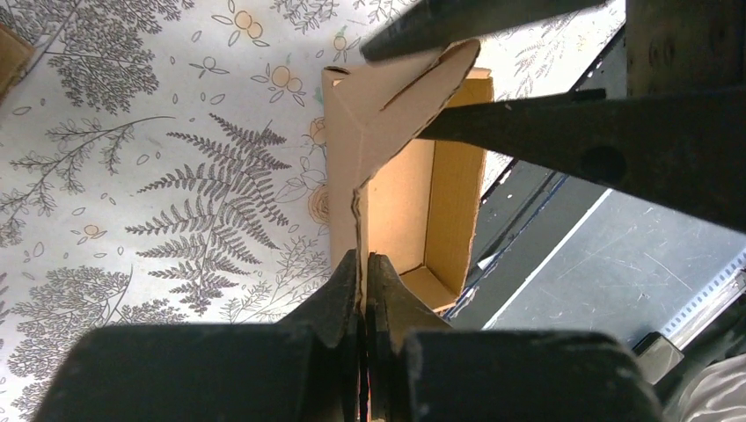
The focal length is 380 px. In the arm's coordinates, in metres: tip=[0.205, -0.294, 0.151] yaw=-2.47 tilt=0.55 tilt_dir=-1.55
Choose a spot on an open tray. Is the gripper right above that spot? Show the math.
Open tray: pixel (423, 202)
Spot straight below the gripper: (302, 161)
Gap right in the image ≈ 0.095 m
Gap up in the image ≈ -0.043 m
Image right, in the arm's axes = (cos(yaw), sin(yaw)) = (cos(-2.47), sin(-2.47)) = (-0.783, -0.622)
Image up, in the arm's axes = (-sin(yaw), cos(yaw)) = (0.622, -0.783)
Move = gap right * image right + gap up * image up = 0.095 * (-0.783, -0.622) + (-0.043) * (0.622, -0.783) = (-0.101, -0.025) m
Goal = tip + move = (0.205, -0.294) + (-0.101, -0.025) = (0.104, -0.319) m
Length of the move = sqrt((-0.101)^2 + (-0.025)^2) = 0.104 m
Lined up (within 0.02 m)? 0.104 >= 0.02, so no
